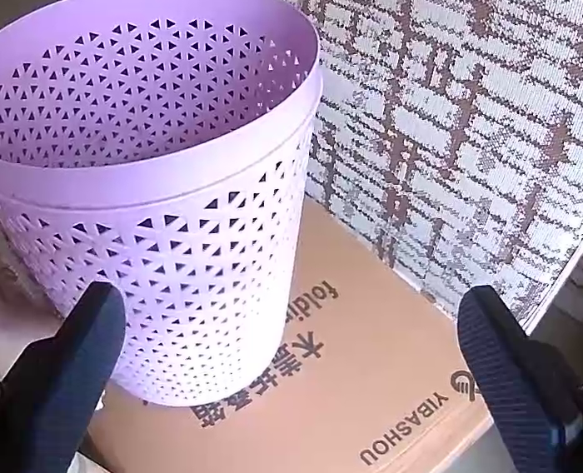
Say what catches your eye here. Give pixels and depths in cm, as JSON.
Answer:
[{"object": "flat cardboard box", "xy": [300, 451], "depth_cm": 36.1}, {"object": "lilac perforated waste basket", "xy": [150, 185], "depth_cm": 19.0}]

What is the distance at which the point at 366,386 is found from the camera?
15.60 inches

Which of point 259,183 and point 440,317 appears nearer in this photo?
point 259,183

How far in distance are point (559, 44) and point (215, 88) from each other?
0.26 m

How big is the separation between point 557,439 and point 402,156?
43.0 centimetres

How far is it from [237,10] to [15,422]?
309 mm

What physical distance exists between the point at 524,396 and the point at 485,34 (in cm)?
35.7

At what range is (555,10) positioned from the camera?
1.007 feet

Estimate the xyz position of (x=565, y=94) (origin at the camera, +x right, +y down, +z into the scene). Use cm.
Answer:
(20.6, -9.9, 33.2)

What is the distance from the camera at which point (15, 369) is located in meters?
0.08

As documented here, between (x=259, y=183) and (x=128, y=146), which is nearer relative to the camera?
(x=259, y=183)

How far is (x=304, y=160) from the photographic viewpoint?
0.26 meters

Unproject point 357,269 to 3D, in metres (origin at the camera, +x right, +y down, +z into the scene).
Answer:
(0.061, 0.031, 0.473)

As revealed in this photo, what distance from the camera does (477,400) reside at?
384 millimetres

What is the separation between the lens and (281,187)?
0.803 feet

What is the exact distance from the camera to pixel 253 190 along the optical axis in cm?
22.5

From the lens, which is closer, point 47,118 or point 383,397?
point 47,118

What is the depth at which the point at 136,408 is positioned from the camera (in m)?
0.38
